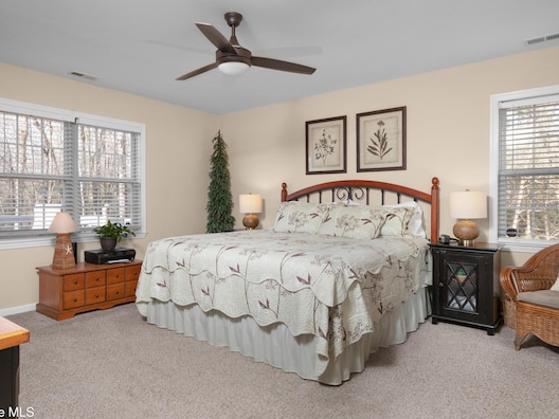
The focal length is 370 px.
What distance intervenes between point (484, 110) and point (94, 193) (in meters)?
4.56

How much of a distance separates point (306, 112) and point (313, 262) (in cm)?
319

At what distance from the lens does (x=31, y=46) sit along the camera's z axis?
3388 mm

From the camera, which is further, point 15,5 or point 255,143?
point 255,143

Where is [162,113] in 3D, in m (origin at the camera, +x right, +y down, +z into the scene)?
(-1.67, -1.37, 5.33)

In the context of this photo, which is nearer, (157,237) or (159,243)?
(159,243)

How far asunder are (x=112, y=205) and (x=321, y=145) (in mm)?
2853

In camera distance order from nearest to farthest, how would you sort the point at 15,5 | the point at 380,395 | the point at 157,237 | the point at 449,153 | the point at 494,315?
the point at 380,395, the point at 15,5, the point at 494,315, the point at 449,153, the point at 157,237

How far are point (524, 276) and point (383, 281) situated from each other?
4.14 ft

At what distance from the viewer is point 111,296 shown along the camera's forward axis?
13.7 feet

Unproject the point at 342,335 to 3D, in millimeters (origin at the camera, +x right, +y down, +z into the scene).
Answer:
(387, 778, 2318)

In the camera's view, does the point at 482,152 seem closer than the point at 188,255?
No

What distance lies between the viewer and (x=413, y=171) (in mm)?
4319

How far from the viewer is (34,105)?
404 cm

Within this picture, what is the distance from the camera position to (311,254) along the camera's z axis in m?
2.60

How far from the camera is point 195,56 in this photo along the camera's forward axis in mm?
3642

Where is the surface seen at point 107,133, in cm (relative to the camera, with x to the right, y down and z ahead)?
(-221, -97, 480)

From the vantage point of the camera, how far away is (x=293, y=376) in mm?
2540

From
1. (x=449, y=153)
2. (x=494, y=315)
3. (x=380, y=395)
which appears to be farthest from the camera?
(x=449, y=153)

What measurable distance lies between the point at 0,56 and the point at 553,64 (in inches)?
208

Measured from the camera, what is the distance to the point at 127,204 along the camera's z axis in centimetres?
504

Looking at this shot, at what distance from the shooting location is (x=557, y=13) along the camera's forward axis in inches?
112

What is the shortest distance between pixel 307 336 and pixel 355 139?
2945 millimetres
